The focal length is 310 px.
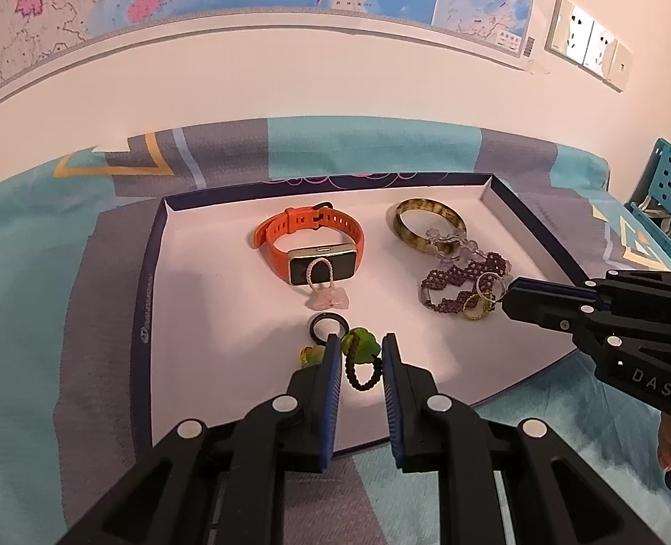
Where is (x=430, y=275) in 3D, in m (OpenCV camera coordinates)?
(0.065, 0.002, 0.207)

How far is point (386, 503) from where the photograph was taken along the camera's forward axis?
4.53 inches

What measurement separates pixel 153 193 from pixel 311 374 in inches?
10.85

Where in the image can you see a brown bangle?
[428,224]

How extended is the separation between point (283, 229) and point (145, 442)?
163mm

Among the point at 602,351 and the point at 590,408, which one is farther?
the point at 590,408

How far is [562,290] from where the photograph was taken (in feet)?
0.43

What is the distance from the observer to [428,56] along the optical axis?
263 mm

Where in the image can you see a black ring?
(328, 328)

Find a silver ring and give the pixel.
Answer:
[485,284]

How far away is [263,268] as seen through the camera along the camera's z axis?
0.20 meters

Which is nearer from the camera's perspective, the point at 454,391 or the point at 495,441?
the point at 495,441

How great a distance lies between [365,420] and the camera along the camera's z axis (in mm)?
143

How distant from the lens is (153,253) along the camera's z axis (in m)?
0.17

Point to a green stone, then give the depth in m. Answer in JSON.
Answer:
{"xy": [365, 345], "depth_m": 0.123}

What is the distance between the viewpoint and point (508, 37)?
0.816 feet

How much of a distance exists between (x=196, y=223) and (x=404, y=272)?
0.519ft

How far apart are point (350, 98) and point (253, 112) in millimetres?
98

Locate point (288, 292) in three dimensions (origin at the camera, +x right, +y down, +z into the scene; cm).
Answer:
(-2.9, 1.2, 19.1)

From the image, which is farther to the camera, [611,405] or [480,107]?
[480,107]

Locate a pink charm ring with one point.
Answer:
[324, 289]

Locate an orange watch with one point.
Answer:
(313, 241)

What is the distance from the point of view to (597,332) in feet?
0.33
